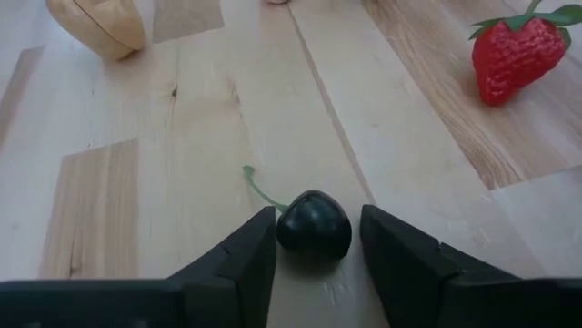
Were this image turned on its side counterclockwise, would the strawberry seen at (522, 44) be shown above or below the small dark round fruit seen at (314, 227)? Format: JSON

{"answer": "above"}

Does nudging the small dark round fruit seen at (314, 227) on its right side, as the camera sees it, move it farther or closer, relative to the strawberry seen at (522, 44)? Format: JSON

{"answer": "farther"}

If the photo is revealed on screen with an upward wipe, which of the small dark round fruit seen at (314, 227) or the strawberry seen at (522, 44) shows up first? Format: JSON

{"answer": "the small dark round fruit"}

